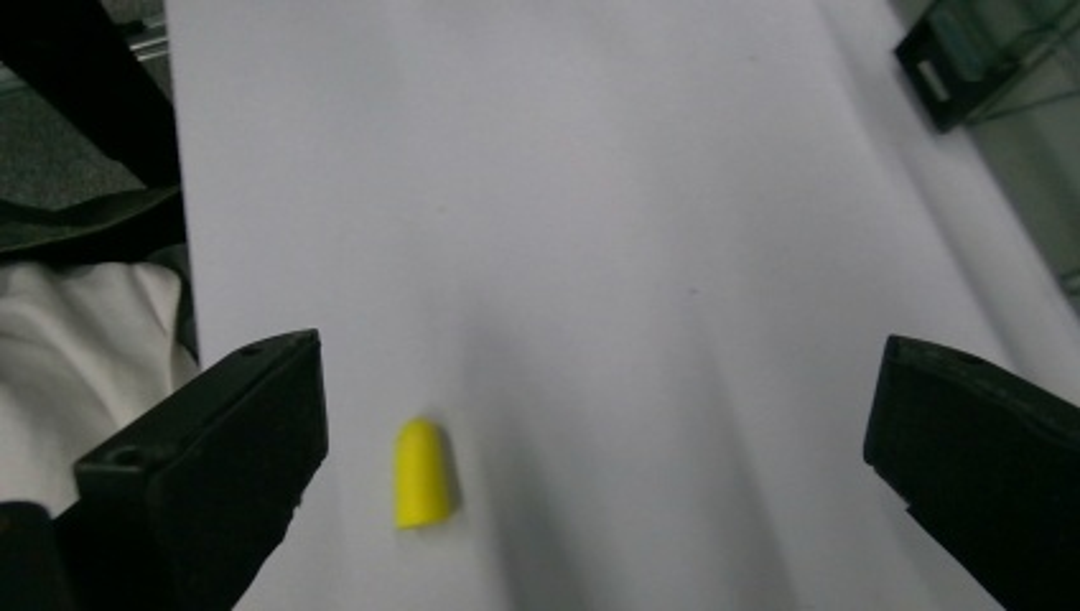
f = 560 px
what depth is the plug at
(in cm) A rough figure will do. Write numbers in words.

Thirteen centimetres.

